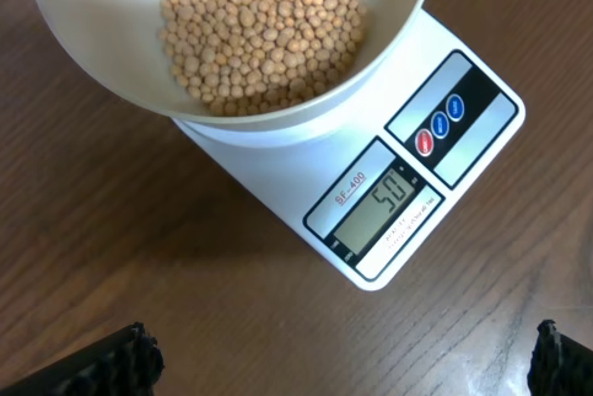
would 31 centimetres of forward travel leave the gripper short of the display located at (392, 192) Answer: No
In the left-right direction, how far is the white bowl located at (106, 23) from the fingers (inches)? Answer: 4.6 inches to the left
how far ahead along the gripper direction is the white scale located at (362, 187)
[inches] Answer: 5.8 inches
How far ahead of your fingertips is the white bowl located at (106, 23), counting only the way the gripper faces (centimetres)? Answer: 14.1 centimetres
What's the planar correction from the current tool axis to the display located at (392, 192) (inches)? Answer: 1.0 inches to the right; 0.9 inches down
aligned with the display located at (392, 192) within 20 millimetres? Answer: No
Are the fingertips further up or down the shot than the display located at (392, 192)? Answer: Down
